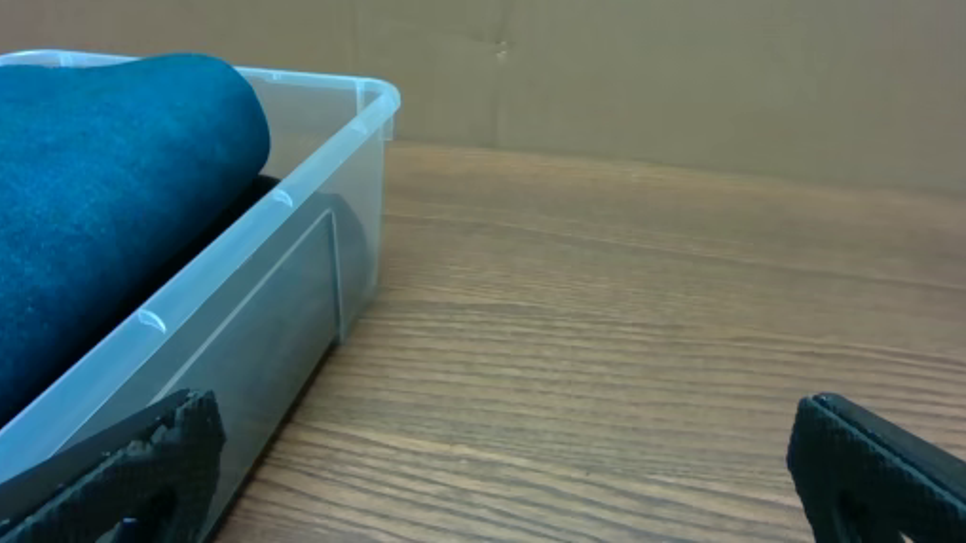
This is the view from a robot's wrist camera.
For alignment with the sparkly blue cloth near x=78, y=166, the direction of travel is left.
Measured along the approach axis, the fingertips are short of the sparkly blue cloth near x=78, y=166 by 16.1 cm.
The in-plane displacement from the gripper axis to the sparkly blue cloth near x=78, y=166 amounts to 17.7 cm to the left and 2.1 cm down.
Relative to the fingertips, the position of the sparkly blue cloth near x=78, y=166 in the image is higher.
